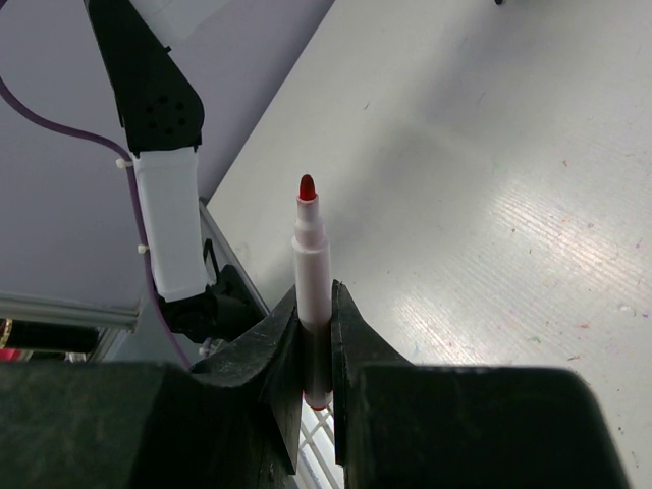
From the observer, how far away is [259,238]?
63.7cm

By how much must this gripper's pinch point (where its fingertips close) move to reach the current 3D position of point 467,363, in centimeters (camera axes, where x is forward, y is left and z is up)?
(23.1, -13.2, -9.6)

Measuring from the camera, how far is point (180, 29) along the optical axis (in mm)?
306

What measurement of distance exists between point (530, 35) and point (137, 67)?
391 mm

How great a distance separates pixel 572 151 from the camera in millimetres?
369

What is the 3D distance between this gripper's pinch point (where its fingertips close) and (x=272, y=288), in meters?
0.45

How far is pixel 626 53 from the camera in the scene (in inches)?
14.19

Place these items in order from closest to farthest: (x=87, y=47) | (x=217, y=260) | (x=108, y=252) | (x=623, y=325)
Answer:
(x=623, y=325), (x=87, y=47), (x=217, y=260), (x=108, y=252)

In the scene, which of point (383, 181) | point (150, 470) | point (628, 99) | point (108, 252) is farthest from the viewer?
point (108, 252)

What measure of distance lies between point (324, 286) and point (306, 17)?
715 mm

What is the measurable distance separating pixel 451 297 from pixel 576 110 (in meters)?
0.21

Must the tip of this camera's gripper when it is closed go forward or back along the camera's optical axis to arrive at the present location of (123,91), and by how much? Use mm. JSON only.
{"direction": "forward", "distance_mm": 155}

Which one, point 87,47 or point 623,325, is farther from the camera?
point 87,47

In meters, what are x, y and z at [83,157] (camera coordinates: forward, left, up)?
(0.633, 0.400, 0.136)

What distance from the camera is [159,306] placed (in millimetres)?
472

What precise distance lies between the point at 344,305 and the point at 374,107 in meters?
0.48

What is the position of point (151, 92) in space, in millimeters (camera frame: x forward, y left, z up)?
(315, 145, 119)

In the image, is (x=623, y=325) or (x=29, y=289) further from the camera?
(x=29, y=289)

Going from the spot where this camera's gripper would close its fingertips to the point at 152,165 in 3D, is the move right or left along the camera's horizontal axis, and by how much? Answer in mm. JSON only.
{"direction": "left", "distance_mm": 159}

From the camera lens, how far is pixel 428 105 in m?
0.49

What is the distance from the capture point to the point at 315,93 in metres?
0.64

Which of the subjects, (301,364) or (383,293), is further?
(383,293)

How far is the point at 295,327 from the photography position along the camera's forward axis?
0.321ft

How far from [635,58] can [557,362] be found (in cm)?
27.8

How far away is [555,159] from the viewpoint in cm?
37.7

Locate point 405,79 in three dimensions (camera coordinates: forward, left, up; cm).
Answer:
(52.5, -9.4, 21.3)

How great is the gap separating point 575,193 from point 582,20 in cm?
18.2
